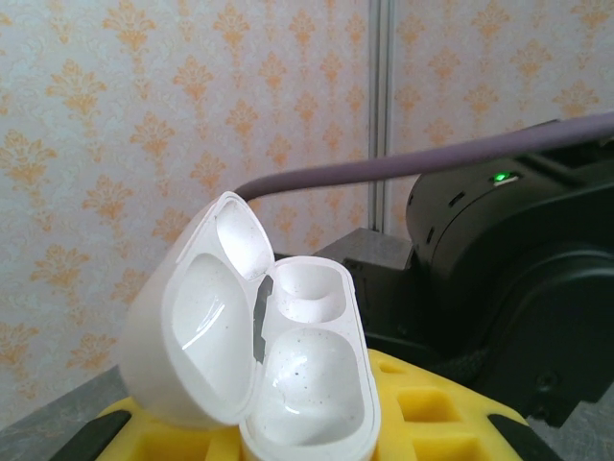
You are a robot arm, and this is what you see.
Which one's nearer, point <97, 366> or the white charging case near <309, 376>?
the white charging case near <309, 376>
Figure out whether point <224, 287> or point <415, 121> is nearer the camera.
point <224, 287>
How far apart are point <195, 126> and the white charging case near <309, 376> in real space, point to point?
49.9 cm
